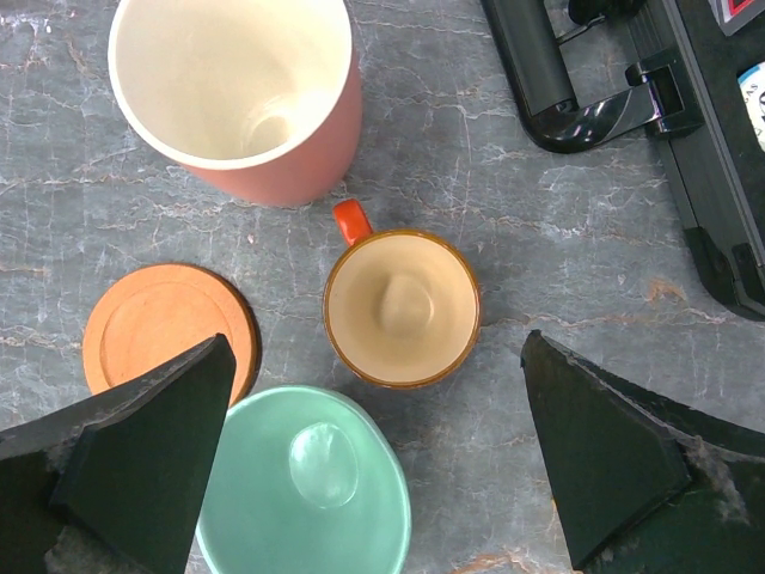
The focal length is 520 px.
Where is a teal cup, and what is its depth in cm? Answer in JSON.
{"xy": [305, 507], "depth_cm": 25.4}
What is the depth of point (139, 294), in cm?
26.5
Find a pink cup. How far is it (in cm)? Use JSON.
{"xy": [234, 74], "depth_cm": 23.6}
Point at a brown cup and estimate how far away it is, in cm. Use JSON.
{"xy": [401, 304], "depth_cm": 26.0}
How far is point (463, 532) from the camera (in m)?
0.257
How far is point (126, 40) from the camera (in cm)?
17.2
